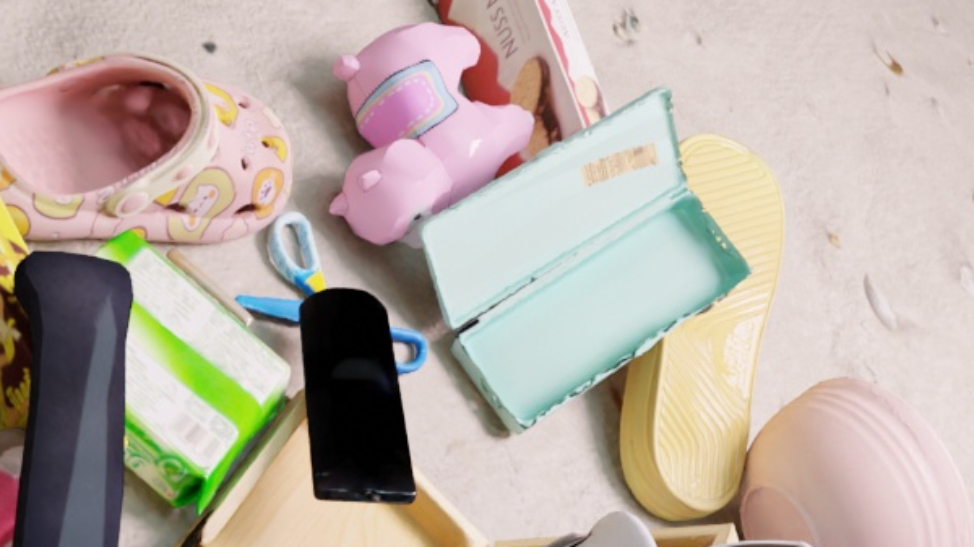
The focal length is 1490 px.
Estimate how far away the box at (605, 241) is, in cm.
84.5
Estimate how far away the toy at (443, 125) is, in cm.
85.7
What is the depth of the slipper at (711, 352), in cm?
93.1
